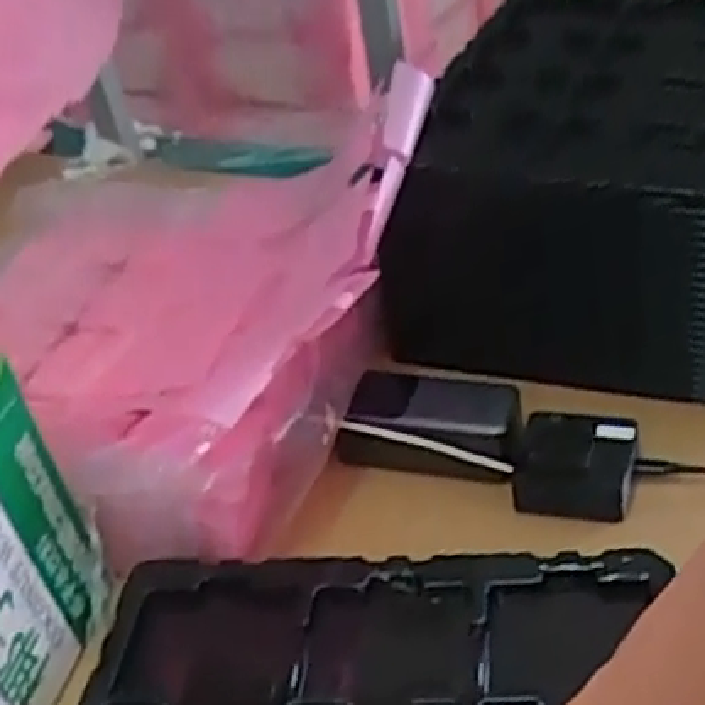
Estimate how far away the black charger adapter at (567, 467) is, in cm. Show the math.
Opposite edges: (515, 467), (635, 467)
Actual size ≈ 8.3 cm
Size in the image = 635 − 515 = 120 px
Focal length ≈ 1080 px
Depth = focal length × actual size / size in the image = 1080 × 8.3 / 120 = 74.7 cm
